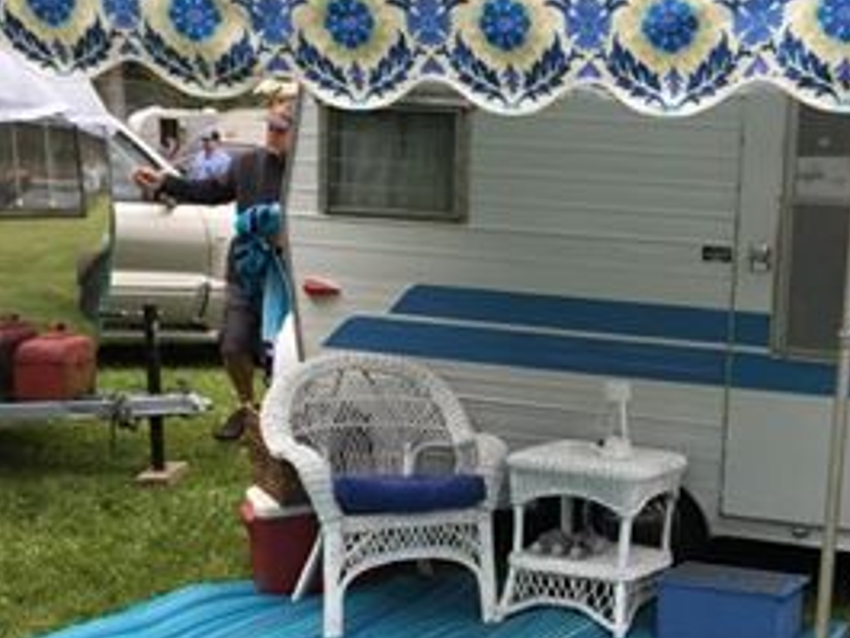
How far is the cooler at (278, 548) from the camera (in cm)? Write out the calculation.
Edge pixels: (257, 488), (258, 591)
Actual span ≈ 37.4 cm
Apparent span = √((258 − 257)² + (591 − 488)²) = 103 px
Focal length ≈ 1610 px
Distance = focal length × actual span ÷ apparent span = 1610 × 37.4 ÷ 103 = 584.6 cm
